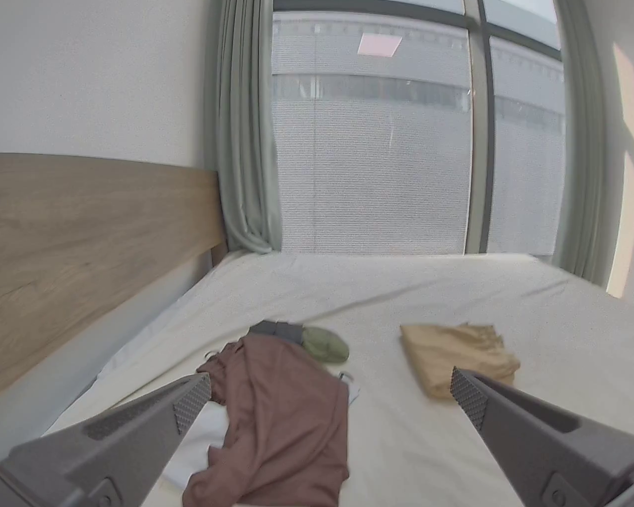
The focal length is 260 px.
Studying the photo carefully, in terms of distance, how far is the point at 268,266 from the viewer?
4.080 feet

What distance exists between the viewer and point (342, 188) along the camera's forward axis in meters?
1.541

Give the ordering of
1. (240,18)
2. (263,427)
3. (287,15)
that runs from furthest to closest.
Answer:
(287,15) → (240,18) → (263,427)

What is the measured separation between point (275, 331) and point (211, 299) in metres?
0.369

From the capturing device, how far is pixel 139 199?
0.700 meters

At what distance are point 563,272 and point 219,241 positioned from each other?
76.46 inches

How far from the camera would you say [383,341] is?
646mm

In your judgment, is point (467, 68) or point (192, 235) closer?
point (192, 235)

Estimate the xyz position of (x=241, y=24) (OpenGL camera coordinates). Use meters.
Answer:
(-0.426, 1.258, -1.091)

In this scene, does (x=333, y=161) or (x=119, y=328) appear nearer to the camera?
(x=119, y=328)

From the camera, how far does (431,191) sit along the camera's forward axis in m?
1.557

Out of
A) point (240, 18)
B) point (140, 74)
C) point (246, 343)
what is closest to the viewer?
point (246, 343)

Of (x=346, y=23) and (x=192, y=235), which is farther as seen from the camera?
(x=346, y=23)

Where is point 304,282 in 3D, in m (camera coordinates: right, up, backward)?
(-0.051, -0.118, -1.059)

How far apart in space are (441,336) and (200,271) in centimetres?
114.2

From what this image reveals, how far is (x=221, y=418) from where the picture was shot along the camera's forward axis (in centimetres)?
34.9

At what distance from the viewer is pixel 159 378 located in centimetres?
47.4

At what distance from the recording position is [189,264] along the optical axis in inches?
44.14

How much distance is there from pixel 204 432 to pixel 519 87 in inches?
91.03

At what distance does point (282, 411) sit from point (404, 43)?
6.531 feet

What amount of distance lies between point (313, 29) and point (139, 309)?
178.6 centimetres

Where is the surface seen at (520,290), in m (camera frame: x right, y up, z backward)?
(0.871, -0.163, -0.917)

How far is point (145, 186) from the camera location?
72.6 centimetres
